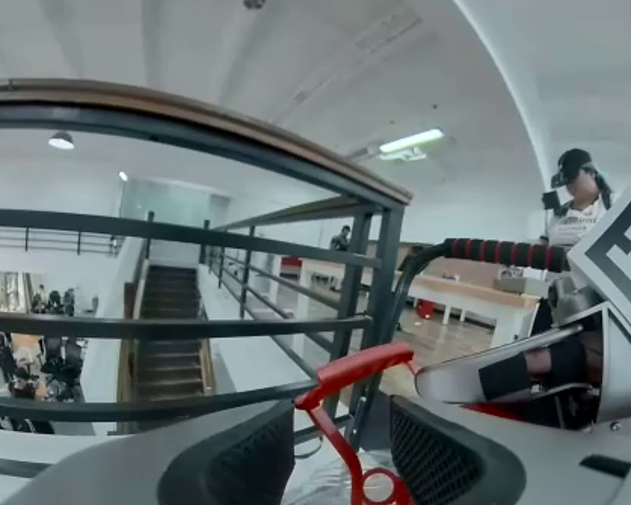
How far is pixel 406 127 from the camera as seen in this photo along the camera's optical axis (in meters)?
3.862

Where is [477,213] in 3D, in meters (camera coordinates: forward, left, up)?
(3.708, -2.989, 0.825)

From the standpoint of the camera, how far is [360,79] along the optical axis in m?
3.113

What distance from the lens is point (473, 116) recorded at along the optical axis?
289.2 centimetres

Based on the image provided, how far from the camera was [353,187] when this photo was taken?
0.565 metres

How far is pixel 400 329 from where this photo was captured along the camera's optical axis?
2.742 meters

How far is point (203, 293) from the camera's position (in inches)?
165.63

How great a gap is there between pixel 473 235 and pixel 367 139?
2921 millimetres

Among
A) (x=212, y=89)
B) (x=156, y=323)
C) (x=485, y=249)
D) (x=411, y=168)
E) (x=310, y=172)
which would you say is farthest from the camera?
(x=411, y=168)

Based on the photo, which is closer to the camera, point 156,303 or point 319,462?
point 319,462

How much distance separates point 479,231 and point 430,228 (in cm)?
106.3

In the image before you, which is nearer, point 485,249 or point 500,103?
point 485,249

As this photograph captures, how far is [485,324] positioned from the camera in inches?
130.88

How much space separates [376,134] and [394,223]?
4563mm

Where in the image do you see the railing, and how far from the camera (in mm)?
(153,225), 360 mm

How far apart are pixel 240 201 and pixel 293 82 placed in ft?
11.928

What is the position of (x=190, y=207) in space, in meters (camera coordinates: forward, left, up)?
(6.178, 3.481, 1.325)

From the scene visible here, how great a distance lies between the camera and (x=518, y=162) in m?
2.986
